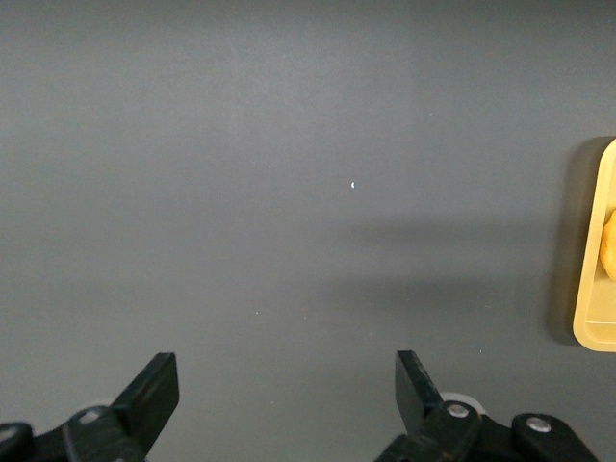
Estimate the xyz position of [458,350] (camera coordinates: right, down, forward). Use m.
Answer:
(0.201, 0.158, 0.505)

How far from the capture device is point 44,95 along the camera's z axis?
478mm

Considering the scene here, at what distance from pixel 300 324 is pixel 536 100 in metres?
0.402

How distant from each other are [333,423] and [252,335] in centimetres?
18.2

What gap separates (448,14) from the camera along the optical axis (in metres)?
0.412

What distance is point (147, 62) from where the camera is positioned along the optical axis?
1.494 feet

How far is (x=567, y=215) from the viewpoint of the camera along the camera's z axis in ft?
1.473

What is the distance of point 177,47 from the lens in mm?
448

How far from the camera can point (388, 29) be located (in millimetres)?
421

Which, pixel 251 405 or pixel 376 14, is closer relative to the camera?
pixel 376 14

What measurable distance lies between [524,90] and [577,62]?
60 millimetres

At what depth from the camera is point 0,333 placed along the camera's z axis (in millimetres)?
573

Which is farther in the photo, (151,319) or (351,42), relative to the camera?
(151,319)

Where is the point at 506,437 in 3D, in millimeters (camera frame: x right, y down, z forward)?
(53, 55, 101)

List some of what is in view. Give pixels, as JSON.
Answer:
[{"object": "potato", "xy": [609, 255]}]

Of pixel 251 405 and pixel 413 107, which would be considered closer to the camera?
pixel 413 107

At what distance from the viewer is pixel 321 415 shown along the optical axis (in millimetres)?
551

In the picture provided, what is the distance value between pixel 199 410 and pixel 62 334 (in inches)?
9.42
